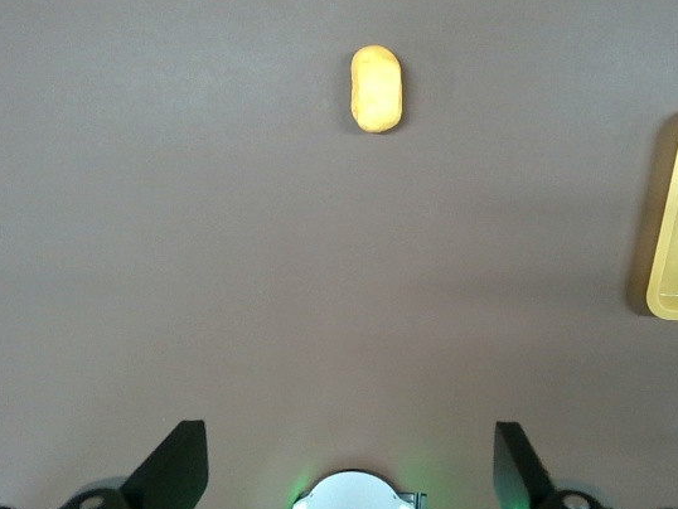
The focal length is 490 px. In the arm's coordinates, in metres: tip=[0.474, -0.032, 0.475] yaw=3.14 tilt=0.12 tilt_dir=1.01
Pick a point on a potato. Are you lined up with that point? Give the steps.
Potato: at (378, 90)
Where the gripper would land: (397, 247)
Gap right in the picture ≈ -0.015 m
Gap up in the picture ≈ 0.183 m
Picture right, in the arm's axes = (cos(yaw), sin(yaw)) = (cos(3.14), sin(3.14)) = (-1.000, 0.002)
Picture up, in the arm's axes = (-sin(yaw), cos(yaw)) = (-0.002, -1.000)
Move = gap right × picture right + gap up × picture up = -0.015 × (-1.000, 0.002) + 0.183 × (-0.002, -1.000) = (0.015, -0.183) m
Target = tip + move = (0.474, -0.032) + (0.015, -0.183) = (0.489, -0.215) m
Distance to move = √(0.015² + (-0.183)²) = 0.184 m
Lined up (within 0.02 m)? 0.184 ≥ 0.02, so no
